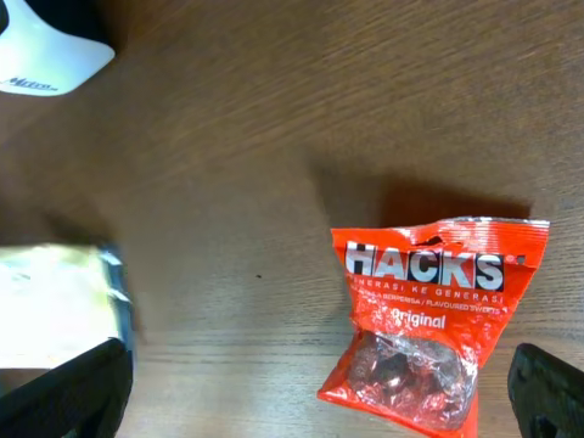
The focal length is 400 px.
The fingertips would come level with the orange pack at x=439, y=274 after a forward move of 105 mm.
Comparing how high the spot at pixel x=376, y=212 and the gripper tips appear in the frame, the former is higher.
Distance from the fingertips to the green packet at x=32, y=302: 427 mm.
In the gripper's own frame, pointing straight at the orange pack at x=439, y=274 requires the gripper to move down.
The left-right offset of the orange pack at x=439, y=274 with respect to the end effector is 63 mm right.
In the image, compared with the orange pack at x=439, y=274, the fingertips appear lower.
